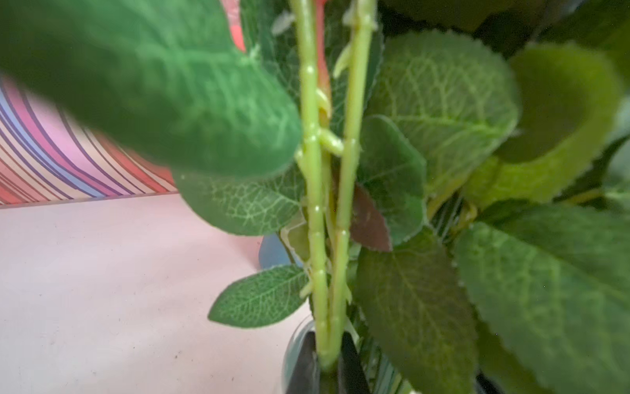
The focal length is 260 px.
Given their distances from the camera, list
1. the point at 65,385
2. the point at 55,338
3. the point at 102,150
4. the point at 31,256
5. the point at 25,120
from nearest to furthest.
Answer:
the point at 65,385
the point at 55,338
the point at 31,256
the point at 25,120
the point at 102,150

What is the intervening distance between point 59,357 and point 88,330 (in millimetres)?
28

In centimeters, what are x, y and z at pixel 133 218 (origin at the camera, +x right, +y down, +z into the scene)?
(-28.9, 3.2, 43.3)

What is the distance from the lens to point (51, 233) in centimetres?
36.4

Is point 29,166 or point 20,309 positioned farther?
point 29,166

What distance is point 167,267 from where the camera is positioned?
0.372 meters

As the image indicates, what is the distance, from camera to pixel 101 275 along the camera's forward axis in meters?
0.334

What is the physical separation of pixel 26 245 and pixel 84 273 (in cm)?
8.3

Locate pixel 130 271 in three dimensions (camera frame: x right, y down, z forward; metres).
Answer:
(-0.238, 0.091, 0.349)

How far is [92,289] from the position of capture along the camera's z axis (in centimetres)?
31.5

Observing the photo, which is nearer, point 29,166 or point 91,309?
point 91,309

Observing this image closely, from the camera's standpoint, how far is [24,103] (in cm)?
37.3

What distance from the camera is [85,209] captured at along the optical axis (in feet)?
1.372

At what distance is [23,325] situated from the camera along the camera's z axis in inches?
10.54

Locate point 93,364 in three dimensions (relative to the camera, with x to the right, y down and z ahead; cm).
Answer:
(-20.9, 14.8, 25.6)

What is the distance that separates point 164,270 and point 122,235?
9.4cm

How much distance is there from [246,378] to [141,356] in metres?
0.107

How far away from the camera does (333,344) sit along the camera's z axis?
0.079 m

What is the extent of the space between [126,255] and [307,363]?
389mm

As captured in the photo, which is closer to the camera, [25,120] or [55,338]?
[55,338]

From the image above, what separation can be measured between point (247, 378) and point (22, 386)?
0.603 feet

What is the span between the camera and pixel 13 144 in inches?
15.11

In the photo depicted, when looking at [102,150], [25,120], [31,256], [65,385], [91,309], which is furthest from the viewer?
[102,150]
